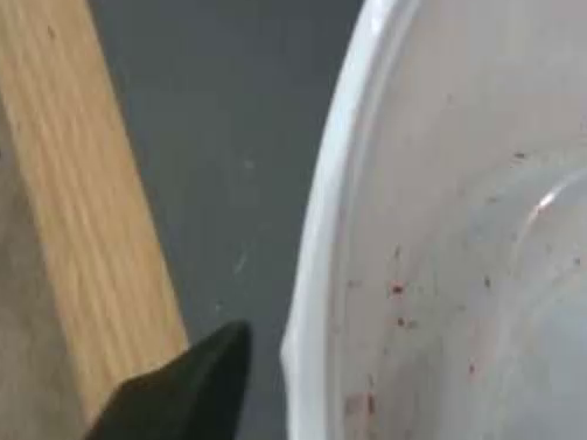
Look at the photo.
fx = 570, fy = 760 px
**Question:** distance the spot at pixel 137,367 and the spot at pixel 404,145
(A) 2.4 inches
(B) 8.7 inches
(C) 3.6 inches
(D) 5.6 inches
**Answer:** (C)

**Question:** distance the spot at pixel 480,255 and the spot at pixel 46,414
(A) 35.6 inches
(B) 141.2 inches
(C) 70.9 inches
(D) 17.9 inches
**Answer:** (A)

**Question:** distance the spot at pixel 316,250 and the spot at pixel 542,107
(A) 5.2 inches
(B) 10.4 inches
(C) 1.3 inches
(D) 2.6 inches
**Answer:** (A)

**Question:** Farther one, the spot at pixel 542,107 or the spot at pixel 316,250?
(A) the spot at pixel 316,250
(B) the spot at pixel 542,107
**Answer:** (B)

**Question:** Could you check which is nearer to the camera, the spot at pixel 46,414 or the spot at pixel 137,367?
(A) the spot at pixel 46,414
(B) the spot at pixel 137,367
**Answer:** (B)

**Question:** Looking at this photo, what's the depth of the spot at pixel 480,255?
(A) 5.3 inches
(B) 7.5 inches
(C) 10.6 inches
(D) 15.1 inches
**Answer:** (B)

**Question:** Need depth of the spot at pixel 437,434 from the camera.
(A) 3.1 inches
(B) 1.4 inches
(C) 14.5 inches
(D) 6.7 inches
**Answer:** (D)

**Question:** Estimate depth: the spot at pixel 404,145.
(A) 5.8 inches
(B) 2.7 inches
(C) 3.9 inches
**Answer:** (A)

